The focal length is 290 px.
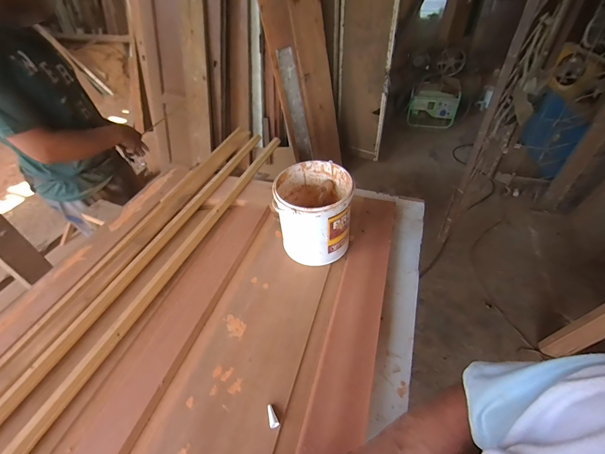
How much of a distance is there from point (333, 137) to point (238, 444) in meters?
2.20

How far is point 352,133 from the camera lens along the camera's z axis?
2.39 m

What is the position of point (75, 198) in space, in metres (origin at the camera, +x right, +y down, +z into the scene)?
(-0.839, -0.105, 1.076)

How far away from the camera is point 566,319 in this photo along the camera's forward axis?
1.54 metres

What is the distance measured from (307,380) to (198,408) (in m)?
0.20

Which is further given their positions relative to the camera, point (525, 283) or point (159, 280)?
point (525, 283)

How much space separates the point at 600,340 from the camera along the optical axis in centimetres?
125.7

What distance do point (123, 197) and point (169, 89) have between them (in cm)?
114.5

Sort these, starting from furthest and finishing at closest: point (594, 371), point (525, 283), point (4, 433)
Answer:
point (525, 283), point (4, 433), point (594, 371)

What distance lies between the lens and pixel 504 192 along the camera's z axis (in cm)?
224.3

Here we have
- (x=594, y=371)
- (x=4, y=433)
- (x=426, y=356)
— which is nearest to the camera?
(x=594, y=371)

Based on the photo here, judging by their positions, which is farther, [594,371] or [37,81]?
[37,81]

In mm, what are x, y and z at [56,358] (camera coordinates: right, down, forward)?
(-486, 259, 575)

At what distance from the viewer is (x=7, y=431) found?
1.630 ft

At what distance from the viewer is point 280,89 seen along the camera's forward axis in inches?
77.19

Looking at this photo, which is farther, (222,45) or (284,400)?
(222,45)

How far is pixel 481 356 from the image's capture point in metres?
1.45

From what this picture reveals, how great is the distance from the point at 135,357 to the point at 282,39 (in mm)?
1915

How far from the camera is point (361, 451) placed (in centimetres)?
38.6

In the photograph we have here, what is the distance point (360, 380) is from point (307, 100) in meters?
1.94

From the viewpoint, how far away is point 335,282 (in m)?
0.69

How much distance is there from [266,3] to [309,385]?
78.31 inches

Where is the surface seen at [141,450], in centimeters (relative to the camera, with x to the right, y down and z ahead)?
(-26.3, 36.4, 47.3)
